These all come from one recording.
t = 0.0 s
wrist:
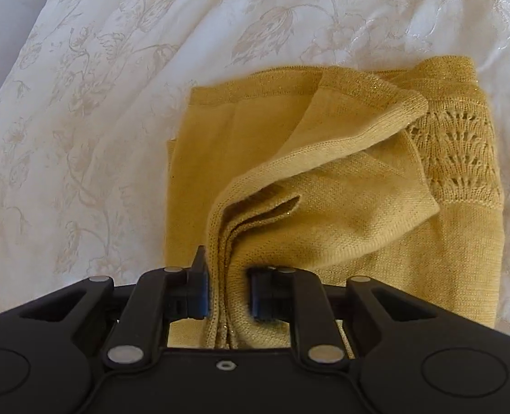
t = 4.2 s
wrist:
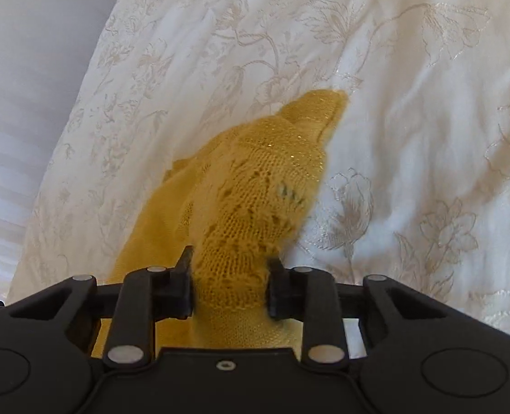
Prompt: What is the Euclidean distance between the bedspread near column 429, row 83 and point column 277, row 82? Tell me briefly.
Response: Roughly 0.118 m.

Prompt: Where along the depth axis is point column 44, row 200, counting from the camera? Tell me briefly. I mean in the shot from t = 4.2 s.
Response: Around 0.590 m.

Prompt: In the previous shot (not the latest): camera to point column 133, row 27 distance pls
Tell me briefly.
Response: Estimated at 0.342 m.

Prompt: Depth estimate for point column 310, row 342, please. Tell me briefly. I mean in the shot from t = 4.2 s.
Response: Estimated at 0.065 m.

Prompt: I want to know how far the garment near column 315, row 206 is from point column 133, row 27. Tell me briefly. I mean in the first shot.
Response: Estimated: 0.341 m.

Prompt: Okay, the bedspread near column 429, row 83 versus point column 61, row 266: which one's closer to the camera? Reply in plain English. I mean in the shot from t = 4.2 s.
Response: The bedspread near column 429, row 83, by the look of it.

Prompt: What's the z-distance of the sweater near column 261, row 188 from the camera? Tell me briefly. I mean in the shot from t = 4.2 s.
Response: 0.128 m.

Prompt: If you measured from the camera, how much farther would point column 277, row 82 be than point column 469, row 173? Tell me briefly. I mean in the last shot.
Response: About 0.104 m.

